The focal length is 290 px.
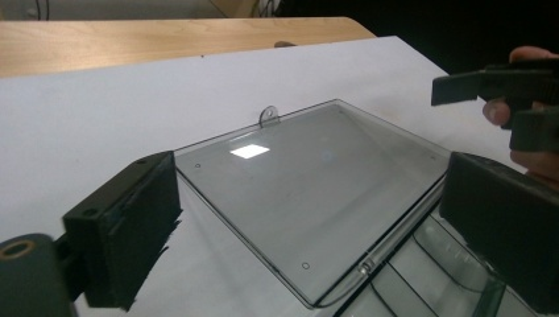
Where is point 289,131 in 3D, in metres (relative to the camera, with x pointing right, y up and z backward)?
(0.009, 0.022, -0.238)

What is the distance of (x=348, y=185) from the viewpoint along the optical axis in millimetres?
217

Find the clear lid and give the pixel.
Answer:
[317,192]

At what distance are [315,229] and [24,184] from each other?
0.523 feet

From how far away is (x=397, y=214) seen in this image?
21.3 cm

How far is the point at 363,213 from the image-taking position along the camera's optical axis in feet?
0.663

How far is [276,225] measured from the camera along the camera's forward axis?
17.4 centimetres

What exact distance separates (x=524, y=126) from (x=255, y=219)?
0.161m

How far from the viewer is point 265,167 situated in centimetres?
20.3

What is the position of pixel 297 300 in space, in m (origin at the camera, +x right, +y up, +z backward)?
(0.010, -0.075, -0.149)

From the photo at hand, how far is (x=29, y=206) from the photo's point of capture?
0.136 m

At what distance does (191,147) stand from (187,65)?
0.097 meters

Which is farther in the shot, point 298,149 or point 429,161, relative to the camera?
point 429,161

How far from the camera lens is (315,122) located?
0.848ft

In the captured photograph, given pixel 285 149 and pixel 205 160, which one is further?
pixel 285 149

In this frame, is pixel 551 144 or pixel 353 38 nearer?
pixel 551 144

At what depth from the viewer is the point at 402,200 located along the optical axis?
8.87 inches

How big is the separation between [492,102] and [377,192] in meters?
0.128
